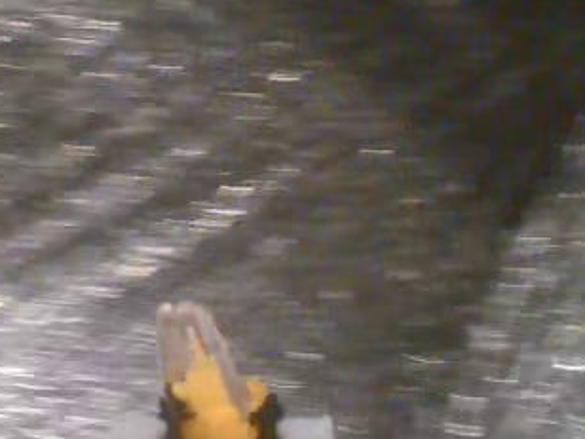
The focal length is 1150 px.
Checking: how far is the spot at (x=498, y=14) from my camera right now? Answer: 32.0 cm
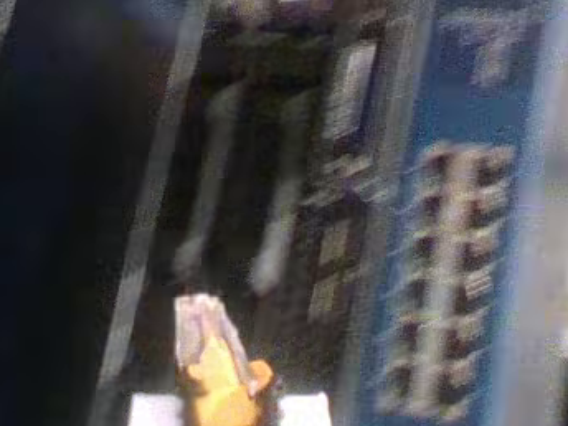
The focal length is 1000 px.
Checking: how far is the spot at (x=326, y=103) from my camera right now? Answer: 33.9 cm
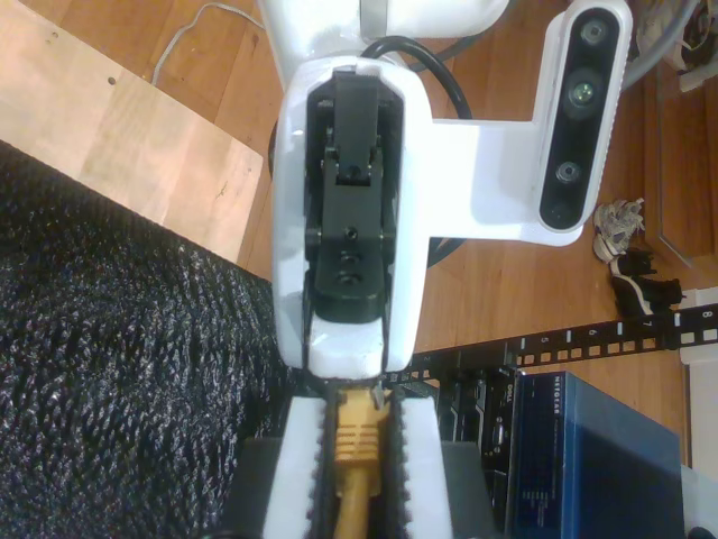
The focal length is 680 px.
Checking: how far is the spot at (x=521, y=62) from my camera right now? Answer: 283.0 cm
